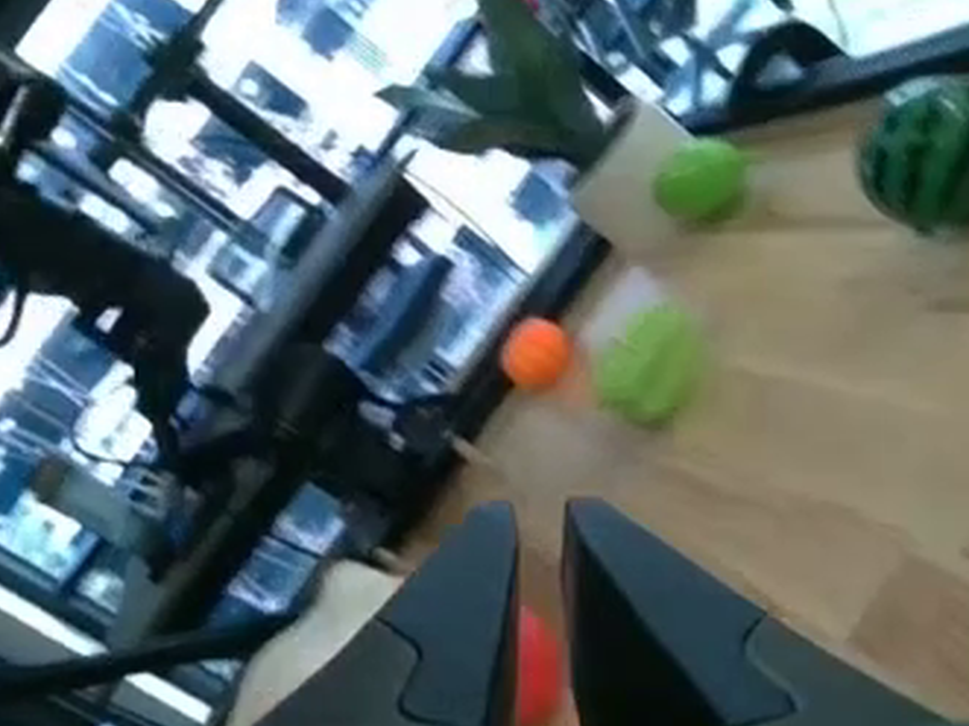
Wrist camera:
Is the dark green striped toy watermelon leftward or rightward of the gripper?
right
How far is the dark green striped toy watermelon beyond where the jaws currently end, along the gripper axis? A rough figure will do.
approx. 300 millimetres
